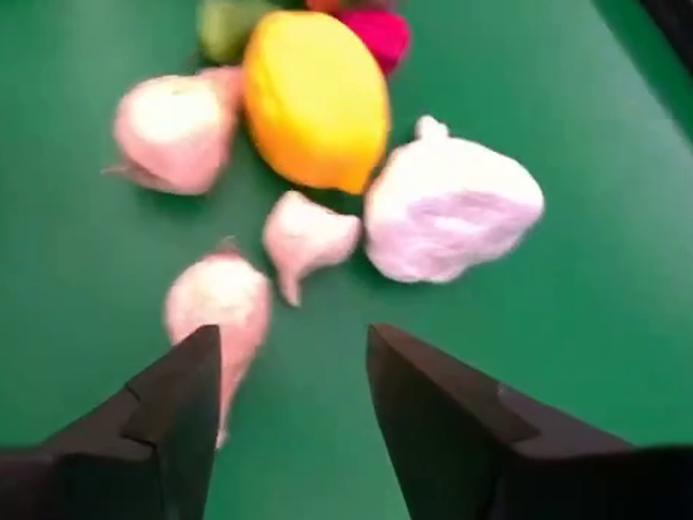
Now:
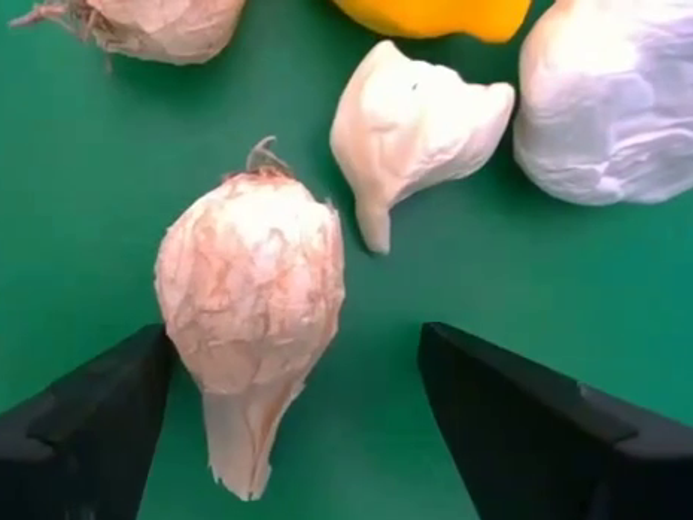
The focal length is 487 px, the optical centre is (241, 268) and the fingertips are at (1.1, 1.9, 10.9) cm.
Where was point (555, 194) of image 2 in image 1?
[386, 276]
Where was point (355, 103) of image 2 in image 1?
[275, 221]
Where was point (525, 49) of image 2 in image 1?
[365, 200]
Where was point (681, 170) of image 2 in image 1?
[444, 264]
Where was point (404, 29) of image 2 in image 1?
[306, 184]
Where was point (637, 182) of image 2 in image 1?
[425, 269]
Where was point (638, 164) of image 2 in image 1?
[421, 260]
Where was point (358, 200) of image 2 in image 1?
[278, 273]
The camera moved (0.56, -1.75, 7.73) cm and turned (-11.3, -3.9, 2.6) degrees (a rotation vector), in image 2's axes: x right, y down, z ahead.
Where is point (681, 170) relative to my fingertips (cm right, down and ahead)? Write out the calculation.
In image 1: (444, 264)
Lens distortion: small
With the camera's turn undone = (444, 264) rotated by (11.3, 3.9, -2.6) degrees = (487, 154)
Shift in x = 487 − 681 = -194 px
Pixels from centre = 487 − 241 = 246 px
Depth = (focal length × move right − pixels from centre × move ahead) ÷ shift = (487 × 0.56 − 246 × 7.73) ÷ (-194) = (272.72 − 1901.58) ÷ (-194) = -1628.86 ÷ (-194) = 8.4 cm
Right of the camera = (x − centre x) × depth ÷ focal length = (681 − 241) × 8.4 ÷ 487 = 7.6 cm
Down from the camera = (y − centre y) × depth ÷ focal length = (170 − 268) × 8.4 ÷ 487 = -1.7 cm
From the fingertips = (right, down, depth) − fingertips = (7.6, -1.7, 8.4) − (1.1, 1.9, 10.9) = (6.5, -3.6, -2.5) cm
If I closed now, would that point be between the fingertips? no
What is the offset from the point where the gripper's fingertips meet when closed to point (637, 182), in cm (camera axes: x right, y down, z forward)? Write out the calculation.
In image 1: (425, 269)
Lens distortion: small
With the camera's turn undone = (425, 269) rotated by (11.3, 3.9, -2.6) degrees = (466, 161)
Shift in x = 466 − 637 = -171 px
Pixels from centre = 466 − 241 = 225 px
Depth = (focal length × move right − pixels from centre × move ahead) ÷ shift = (487 × 0.56 − 225 × 7.73) ÷ (-171) = (272.72 − 1739.25) ÷ (-171) = -1466.53 ÷ (-171) = 8.6 cm
Right of the camera = (x − centre x) × depth ÷ focal length = (637 − 241) × 8.6 ÷ 487 = 7.0 cm
Down from the camera = (y − centre y) × depth ÷ focal length = (182 − 268) × 8.6 ÷ 487 = -1.5 cm
From the fingertips = (right, down, depth) − fingertips = (7.0, -1.5, 8.6) − (1.1, 1.9, 10.9) = (5.9, -3.4, -2.3) cm
If I closed now, would that point be between the fingertips? no
